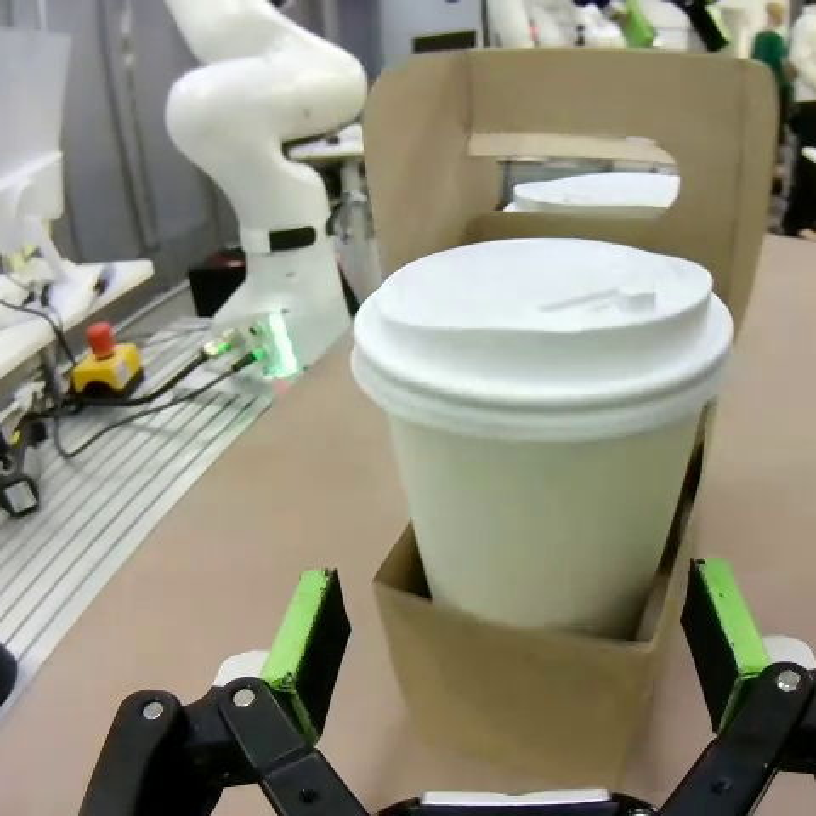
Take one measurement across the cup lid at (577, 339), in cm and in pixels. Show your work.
Actual span ≈ 7.9 cm
Edge pixels: (356, 339), (731, 339)
Span in pixels = 731 - 356 = 375 px
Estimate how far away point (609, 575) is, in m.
0.146
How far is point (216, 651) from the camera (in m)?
0.253
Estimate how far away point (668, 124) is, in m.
0.154
